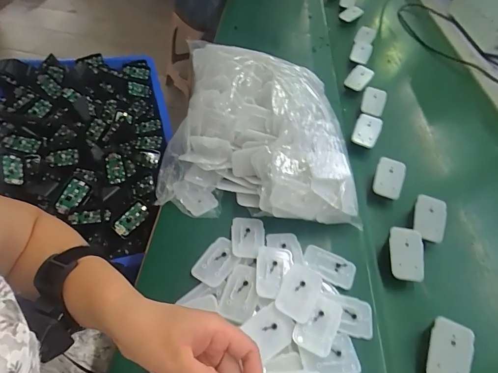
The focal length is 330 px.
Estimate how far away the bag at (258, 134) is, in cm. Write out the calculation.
Edges: (156, 189), (356, 189)
Actual size ≈ 32.3 cm
Size in pixels = 356 − 156 = 200 px
Depth = focal length × actual size / size in pixels = 330 × 32.3 / 200 = 53.3 cm
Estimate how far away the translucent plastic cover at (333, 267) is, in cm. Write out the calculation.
Edges: (304, 254), (354, 278)
Actual size ≈ 7.5 cm
Size in pixels = √((354 − 304)² + (278 − 254)²) = 55 px
Depth = focal length × actual size / size in pixels = 330 × 7.5 / 55 = 45.0 cm
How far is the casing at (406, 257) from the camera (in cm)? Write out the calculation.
Edges: (405, 228), (407, 280)
Actual size ≈ 7.2 cm
Size in pixels = √((407 − 405)² + (280 − 228)²) = 52 px
Depth = focal length × actual size / size in pixels = 330 × 7.2 / 52 = 45.7 cm
